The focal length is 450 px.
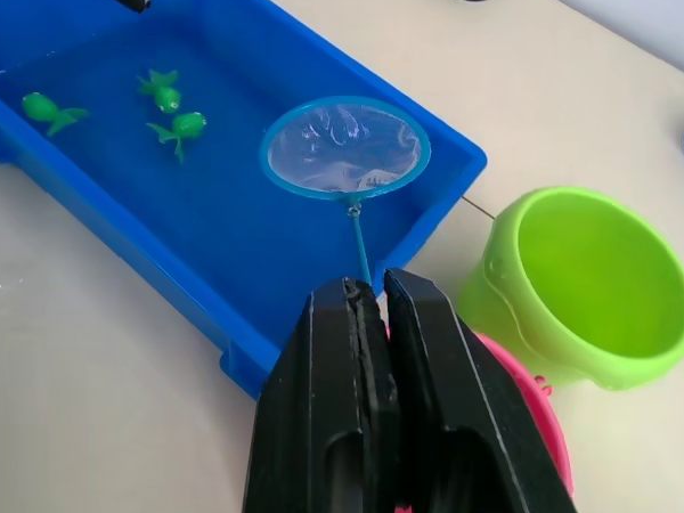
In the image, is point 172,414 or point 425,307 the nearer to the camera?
point 425,307

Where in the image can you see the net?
[345, 147]

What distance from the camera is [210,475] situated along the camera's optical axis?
0.23 metres

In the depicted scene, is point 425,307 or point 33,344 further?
point 33,344

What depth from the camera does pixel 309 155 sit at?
22.5cm

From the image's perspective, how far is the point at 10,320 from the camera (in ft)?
0.80

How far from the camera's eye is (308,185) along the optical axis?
21.2cm

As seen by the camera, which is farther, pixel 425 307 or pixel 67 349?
pixel 67 349

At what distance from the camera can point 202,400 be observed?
0.25m

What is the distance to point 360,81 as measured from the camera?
1.002 ft

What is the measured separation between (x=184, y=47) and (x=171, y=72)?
3.5 cm

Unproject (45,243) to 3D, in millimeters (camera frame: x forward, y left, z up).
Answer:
(266, 179, 8)

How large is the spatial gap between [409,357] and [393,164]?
0.16 meters

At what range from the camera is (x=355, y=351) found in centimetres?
6.5

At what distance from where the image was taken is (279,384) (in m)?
0.06

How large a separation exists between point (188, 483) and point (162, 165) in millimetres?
195

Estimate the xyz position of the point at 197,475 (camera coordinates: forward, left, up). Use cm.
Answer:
(23.3, 7.6, -11.5)

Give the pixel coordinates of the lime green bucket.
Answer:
(580,285)

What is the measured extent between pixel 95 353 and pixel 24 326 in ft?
0.14
